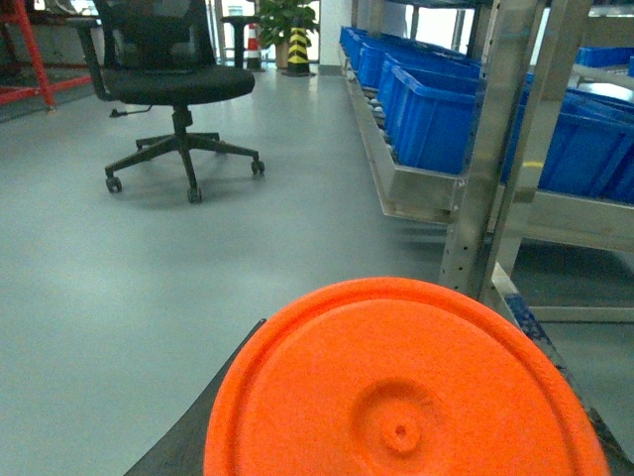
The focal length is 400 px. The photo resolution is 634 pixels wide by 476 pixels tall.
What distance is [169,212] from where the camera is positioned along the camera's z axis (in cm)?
143.7

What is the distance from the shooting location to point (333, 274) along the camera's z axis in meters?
1.13

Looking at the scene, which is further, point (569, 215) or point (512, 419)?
point (569, 215)

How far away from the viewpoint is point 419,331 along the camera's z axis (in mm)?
74

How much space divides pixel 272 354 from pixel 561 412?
5.1 centimetres

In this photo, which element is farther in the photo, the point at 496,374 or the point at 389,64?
the point at 389,64

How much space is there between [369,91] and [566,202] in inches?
36.94

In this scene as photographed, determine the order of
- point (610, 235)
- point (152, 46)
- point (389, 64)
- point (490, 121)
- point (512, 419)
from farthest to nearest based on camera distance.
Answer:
point (152, 46)
point (389, 64)
point (610, 235)
point (490, 121)
point (512, 419)

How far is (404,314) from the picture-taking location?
74 mm

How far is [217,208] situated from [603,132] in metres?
1.18

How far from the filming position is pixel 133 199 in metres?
1.52

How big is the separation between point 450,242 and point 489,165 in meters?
0.18

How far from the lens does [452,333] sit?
0.07 metres

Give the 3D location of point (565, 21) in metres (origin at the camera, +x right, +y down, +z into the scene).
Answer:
(0.334, -0.312, 0.545)

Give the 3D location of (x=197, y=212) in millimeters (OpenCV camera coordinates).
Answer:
(-458, -123, 1442)

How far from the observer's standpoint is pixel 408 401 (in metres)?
0.07

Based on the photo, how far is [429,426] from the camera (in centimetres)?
7.1

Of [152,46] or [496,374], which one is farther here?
[152,46]

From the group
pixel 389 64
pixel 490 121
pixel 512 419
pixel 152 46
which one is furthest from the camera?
pixel 152 46

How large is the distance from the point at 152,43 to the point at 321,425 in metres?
1.88

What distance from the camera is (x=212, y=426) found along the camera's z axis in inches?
2.69

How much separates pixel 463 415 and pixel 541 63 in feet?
2.17

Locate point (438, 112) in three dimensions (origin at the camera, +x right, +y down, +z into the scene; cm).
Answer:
(22.3, -26.2, 77.5)
